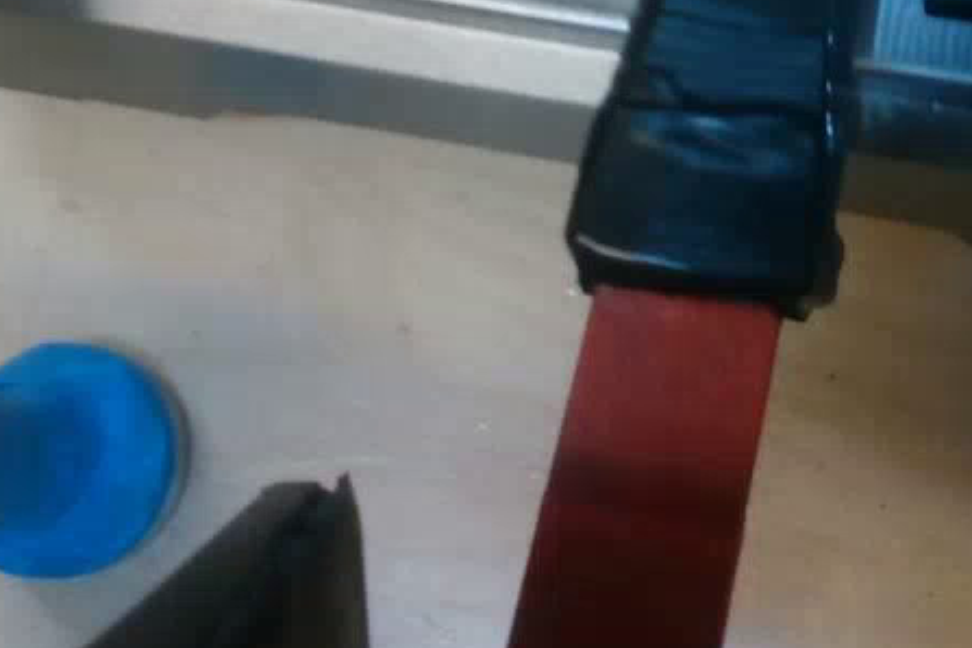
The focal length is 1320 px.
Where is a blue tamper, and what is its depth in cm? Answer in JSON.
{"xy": [61, 453], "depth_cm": 27.1}
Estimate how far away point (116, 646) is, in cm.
8.6
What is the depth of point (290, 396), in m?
0.299
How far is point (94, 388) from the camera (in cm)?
28.6
